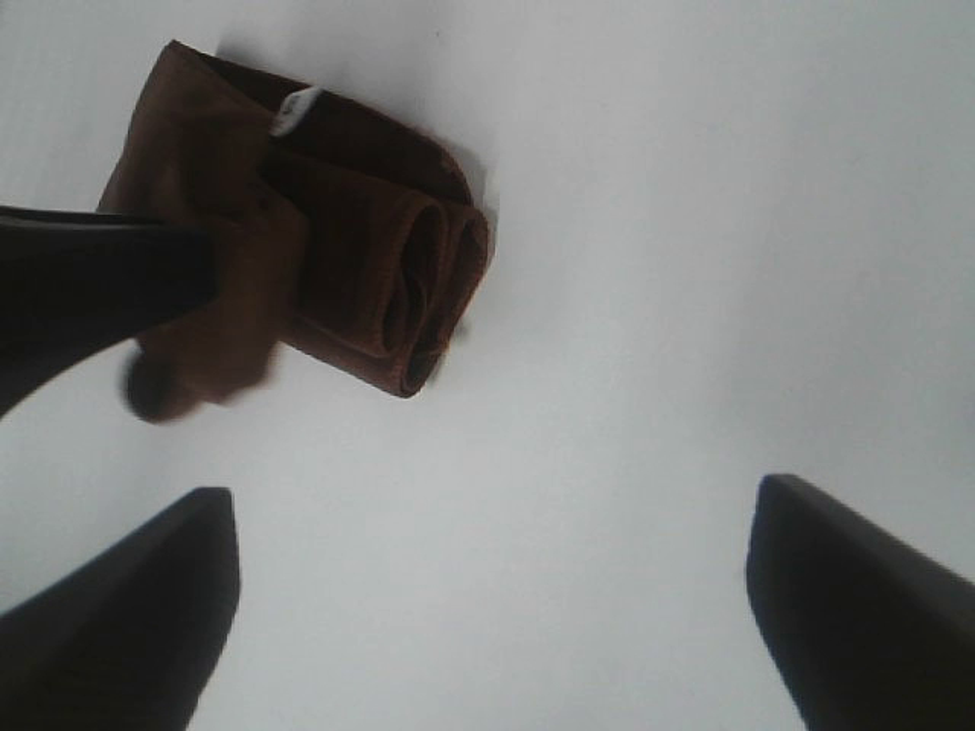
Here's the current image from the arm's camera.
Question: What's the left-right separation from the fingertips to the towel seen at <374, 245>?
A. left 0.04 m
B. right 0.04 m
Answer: A

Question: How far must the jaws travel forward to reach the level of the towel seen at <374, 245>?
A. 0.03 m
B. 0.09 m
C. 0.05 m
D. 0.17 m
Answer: D

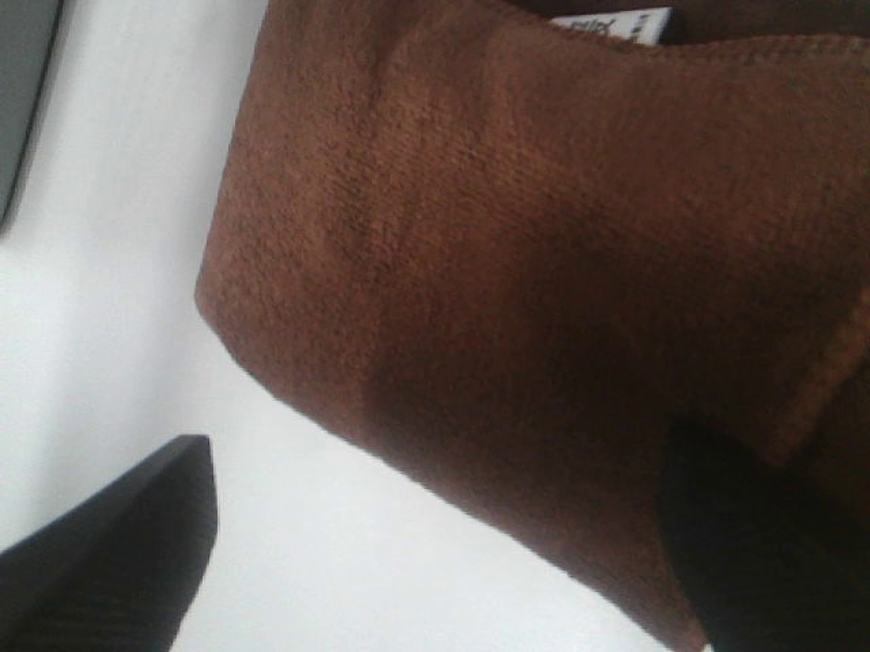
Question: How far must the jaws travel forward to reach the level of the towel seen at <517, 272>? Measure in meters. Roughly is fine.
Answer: 0.02 m

